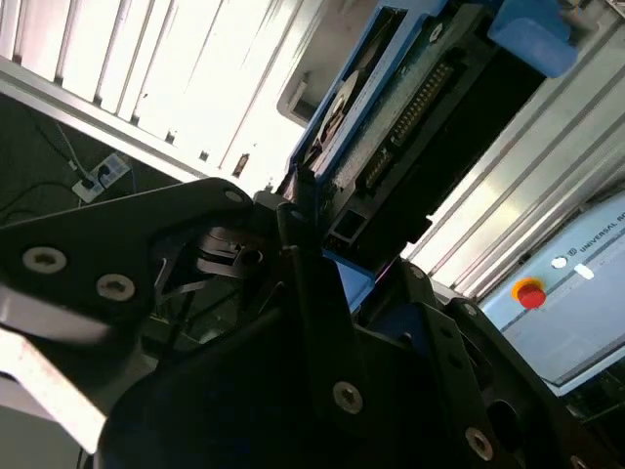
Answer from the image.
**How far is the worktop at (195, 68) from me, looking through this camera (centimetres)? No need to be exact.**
38 cm or so.

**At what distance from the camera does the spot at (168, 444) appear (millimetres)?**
53 mm.

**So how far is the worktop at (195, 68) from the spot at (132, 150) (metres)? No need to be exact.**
Close to 0.12 m.

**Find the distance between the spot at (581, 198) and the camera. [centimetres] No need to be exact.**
Around 45 cm.

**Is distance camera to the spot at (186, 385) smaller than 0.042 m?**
no

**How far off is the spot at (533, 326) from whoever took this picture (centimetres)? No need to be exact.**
51 cm from the camera.

